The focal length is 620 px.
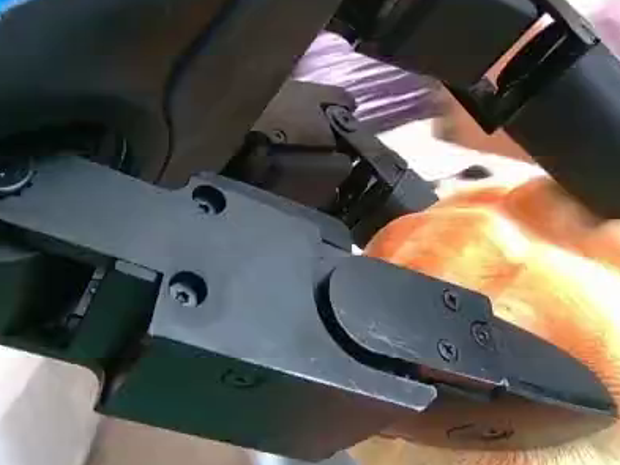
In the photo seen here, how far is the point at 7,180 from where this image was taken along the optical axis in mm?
61

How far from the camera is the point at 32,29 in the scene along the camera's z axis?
0.179 ft

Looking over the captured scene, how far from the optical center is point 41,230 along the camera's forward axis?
0.061m

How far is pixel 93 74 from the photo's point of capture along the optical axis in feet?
0.201

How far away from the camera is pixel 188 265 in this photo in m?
0.068

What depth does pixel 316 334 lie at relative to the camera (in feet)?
0.239

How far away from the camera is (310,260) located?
77 mm

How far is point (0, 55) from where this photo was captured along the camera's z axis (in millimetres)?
55

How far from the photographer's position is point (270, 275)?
0.240 feet
